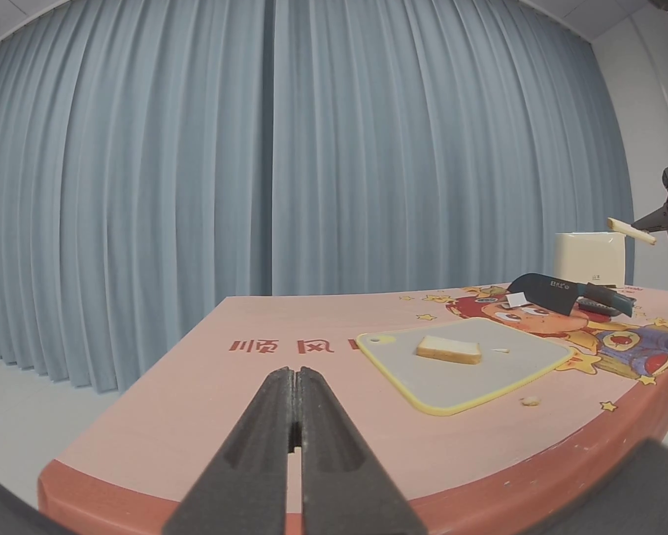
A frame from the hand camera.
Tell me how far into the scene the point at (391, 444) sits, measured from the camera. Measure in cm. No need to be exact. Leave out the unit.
18
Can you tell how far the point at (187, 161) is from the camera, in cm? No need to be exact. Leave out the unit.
102
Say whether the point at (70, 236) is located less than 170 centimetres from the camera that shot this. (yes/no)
Yes
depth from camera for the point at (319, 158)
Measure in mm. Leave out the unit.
1113
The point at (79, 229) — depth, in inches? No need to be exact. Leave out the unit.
36
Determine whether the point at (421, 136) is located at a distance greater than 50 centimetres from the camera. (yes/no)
Yes
